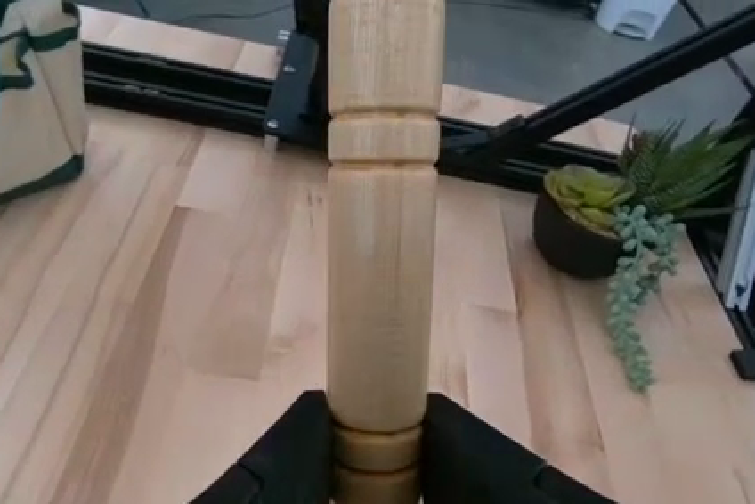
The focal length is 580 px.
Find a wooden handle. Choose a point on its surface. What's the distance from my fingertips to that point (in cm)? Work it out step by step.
Where the fingertips would meet: pixel (376, 425), depth: about 11.0 cm
Wooden handle: pixel (387, 31), depth: about 8.2 cm
Ahead = object depth - fingertip depth = 8.2 - 11.0 = -2.8 cm
Right of the fingertips: about -0.1 cm
Down from the fingertips: about -6.1 cm
Distance = sqrt(ahead^2 + right^2 + down^2) = sqrt((-2.8)^2 + (-0.1)^2 + (-6.1)^2) = 6.7 cm
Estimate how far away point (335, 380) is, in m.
0.097
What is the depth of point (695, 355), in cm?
45.3
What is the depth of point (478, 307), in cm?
44.5
